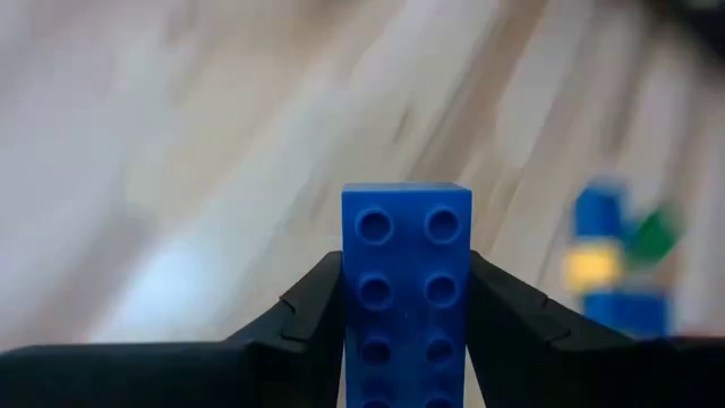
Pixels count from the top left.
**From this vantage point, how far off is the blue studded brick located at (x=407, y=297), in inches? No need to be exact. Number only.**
3

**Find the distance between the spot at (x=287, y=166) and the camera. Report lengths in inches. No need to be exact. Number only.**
9

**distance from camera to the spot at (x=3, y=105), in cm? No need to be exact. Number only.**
19

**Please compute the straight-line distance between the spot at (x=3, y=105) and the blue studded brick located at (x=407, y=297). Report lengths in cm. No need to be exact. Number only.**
23

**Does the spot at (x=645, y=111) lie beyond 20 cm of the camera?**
yes

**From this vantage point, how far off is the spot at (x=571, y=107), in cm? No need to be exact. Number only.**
33

